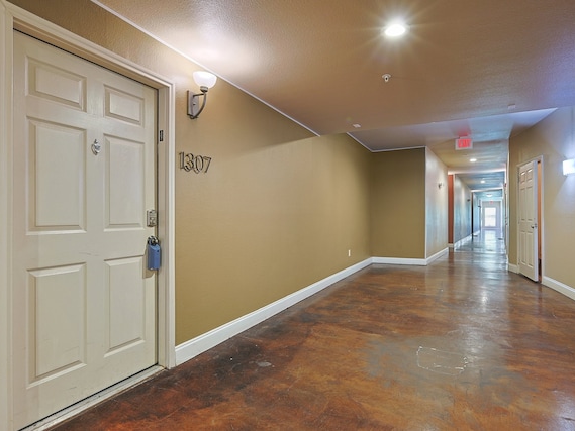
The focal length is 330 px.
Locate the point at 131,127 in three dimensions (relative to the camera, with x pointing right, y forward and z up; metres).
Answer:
(-1.05, 2.27, 0.59)

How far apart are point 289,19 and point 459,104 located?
2.22 m

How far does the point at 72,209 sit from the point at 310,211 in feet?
10.3

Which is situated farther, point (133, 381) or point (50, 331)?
point (133, 381)

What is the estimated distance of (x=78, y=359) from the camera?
1970 mm

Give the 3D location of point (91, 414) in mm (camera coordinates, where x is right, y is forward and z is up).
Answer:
(-1099, 1893, -1118)

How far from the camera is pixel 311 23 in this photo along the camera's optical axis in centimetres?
206

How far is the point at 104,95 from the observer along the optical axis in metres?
2.10

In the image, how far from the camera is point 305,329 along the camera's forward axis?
3279mm

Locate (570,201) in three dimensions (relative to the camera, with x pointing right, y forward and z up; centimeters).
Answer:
(372, 424, 19)

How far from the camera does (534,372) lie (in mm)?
2298

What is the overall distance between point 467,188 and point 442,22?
1578cm

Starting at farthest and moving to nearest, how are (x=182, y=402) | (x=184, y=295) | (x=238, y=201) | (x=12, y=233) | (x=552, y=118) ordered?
(x=552, y=118), (x=238, y=201), (x=184, y=295), (x=182, y=402), (x=12, y=233)

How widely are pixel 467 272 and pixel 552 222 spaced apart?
1959 mm

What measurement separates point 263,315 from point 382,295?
1949 millimetres

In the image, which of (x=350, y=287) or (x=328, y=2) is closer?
(x=328, y=2)

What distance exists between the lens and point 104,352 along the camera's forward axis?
2.10 metres

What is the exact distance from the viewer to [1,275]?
1.58 meters

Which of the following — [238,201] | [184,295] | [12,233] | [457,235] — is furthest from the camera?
[457,235]

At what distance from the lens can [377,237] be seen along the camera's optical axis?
300 inches

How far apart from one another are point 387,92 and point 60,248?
2891 mm

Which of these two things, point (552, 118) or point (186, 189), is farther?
point (552, 118)

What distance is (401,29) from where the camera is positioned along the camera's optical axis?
2.10 metres
